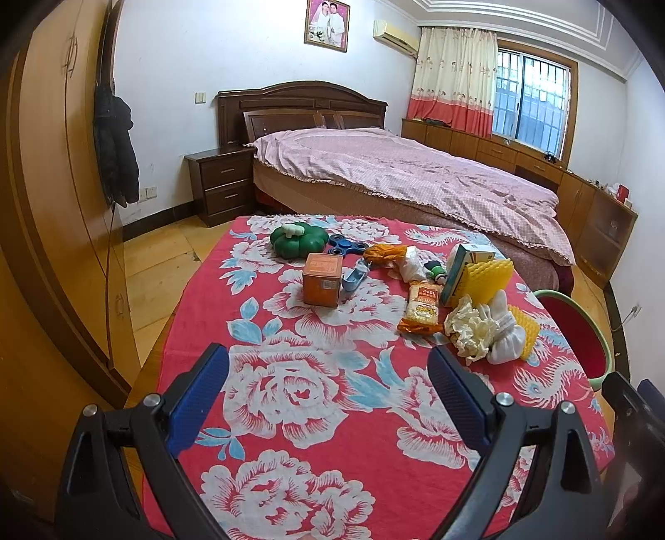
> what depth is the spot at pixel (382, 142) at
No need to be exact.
2070 mm.
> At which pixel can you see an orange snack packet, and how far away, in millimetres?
(421, 310), 282 mm
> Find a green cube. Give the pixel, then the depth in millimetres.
I can't answer that: there isn't a green cube in the photo.
